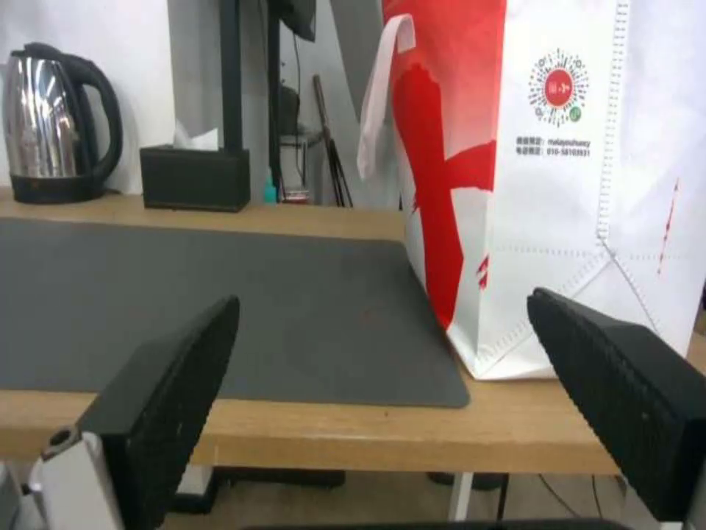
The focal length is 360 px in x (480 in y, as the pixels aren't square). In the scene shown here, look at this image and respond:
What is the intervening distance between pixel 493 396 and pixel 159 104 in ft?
2.823

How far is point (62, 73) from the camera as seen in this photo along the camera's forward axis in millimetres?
730

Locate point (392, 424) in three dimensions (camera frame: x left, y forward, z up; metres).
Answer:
(-0.029, 0.272, -0.088)

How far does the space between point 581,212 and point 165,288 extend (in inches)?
17.64

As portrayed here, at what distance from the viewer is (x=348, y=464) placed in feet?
0.856

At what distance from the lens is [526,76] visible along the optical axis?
0.892 ft

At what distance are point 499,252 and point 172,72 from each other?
0.818 meters

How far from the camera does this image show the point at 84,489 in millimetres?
64

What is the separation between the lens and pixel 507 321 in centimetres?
30.5

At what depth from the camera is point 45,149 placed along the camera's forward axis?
0.719 m

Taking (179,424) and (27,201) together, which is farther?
(27,201)

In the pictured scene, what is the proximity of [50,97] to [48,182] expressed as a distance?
0.127m

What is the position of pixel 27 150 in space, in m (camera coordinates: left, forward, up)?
(0.642, 0.711, 0.174)

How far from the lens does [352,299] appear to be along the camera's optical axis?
450 mm

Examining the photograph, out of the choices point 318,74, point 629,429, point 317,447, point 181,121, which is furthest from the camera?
point 318,74

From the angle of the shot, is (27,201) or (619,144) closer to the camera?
(619,144)

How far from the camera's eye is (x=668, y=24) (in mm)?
261

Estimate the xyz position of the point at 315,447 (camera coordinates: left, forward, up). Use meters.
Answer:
(0.027, 0.257, -0.096)

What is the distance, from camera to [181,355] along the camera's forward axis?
0.088 metres

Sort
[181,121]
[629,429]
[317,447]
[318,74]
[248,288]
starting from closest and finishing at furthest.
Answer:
[629,429]
[317,447]
[248,288]
[181,121]
[318,74]

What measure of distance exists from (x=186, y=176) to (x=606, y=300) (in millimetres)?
747

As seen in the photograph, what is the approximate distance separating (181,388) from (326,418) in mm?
197
